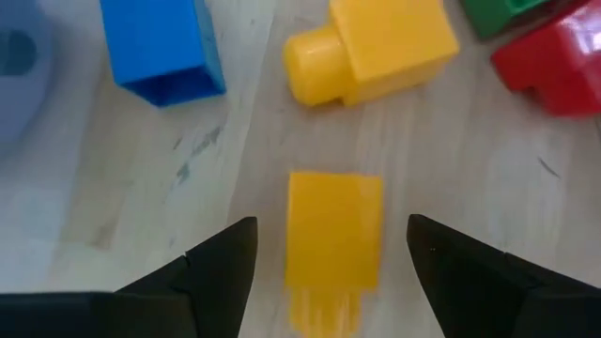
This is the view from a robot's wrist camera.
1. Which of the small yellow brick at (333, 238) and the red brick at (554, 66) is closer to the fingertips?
The small yellow brick
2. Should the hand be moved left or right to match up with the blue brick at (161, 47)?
Left
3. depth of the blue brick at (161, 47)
Approximately 9.8 centimetres
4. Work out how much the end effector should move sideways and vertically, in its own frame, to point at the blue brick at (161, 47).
Left 5.6 centimetres; up 6.0 centimetres
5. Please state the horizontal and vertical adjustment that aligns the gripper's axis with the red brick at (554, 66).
Right 8.0 centimetres; up 5.4 centimetres
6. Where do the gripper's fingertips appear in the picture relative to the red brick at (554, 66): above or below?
Below
